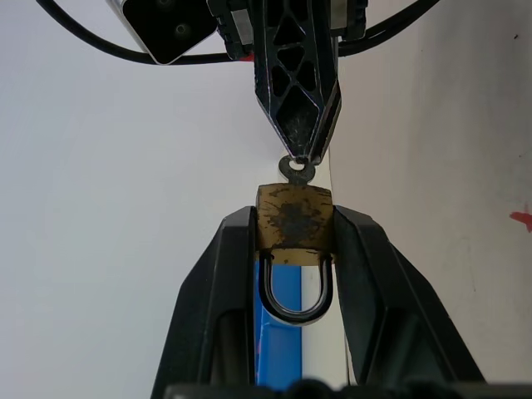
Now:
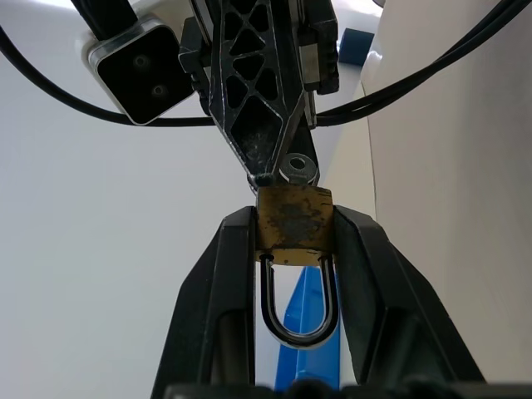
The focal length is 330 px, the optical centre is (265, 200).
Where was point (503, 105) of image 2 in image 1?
[438, 40]
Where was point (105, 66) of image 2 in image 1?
moved
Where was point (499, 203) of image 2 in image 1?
[433, 136]
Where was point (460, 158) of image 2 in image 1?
[401, 98]
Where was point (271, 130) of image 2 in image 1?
moved
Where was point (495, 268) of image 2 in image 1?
[429, 197]
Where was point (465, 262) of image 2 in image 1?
[404, 196]
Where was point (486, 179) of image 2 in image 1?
[423, 114]
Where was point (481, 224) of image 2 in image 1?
[418, 159]
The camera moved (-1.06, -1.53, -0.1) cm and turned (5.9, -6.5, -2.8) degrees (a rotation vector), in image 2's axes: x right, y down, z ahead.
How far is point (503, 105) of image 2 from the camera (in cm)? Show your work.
In image 1: (438, 40)
Lens distortion: small
Without the rotation = (438, 40) rotated by (-5.9, 6.5, 2.8) degrees = (487, 80)
Parallax in y = 80 - 105 = -25 px
Pixels from centre = 80 - 200 = -120 px
Depth = (focal length × move down - pixels from centre × move ahead) / parallax = (330 × (-1.53) - (-120) × (-0.1)) / (-25) = (-504.9 - 12) / (-25) = -516.9 / (-25) = 20.7 cm
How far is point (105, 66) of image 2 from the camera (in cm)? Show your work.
In image 1: it moved, so can't triangulate
Depth ≈ 14.8 cm
